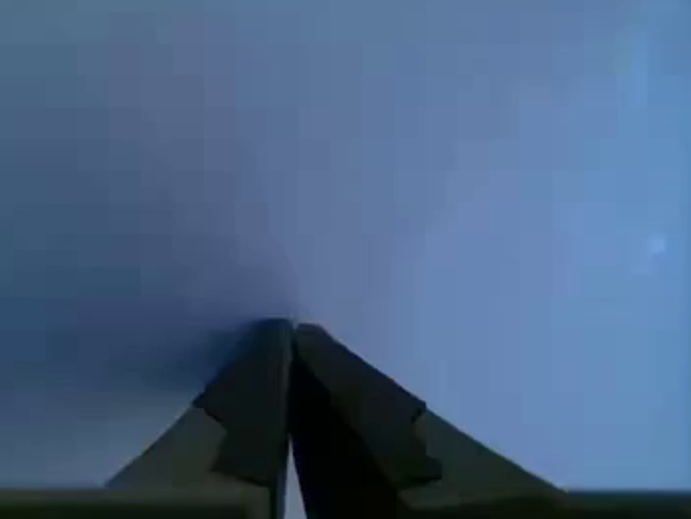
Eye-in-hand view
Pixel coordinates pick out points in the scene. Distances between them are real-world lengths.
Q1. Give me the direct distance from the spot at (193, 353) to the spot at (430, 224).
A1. 5.5 cm

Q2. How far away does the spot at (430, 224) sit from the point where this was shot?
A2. 13.2 cm

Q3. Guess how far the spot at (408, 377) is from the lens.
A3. 13.4 cm

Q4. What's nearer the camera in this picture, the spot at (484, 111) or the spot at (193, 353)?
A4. the spot at (193, 353)

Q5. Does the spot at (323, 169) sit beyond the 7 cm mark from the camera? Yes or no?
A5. yes

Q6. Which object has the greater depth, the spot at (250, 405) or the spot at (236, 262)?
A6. the spot at (236, 262)

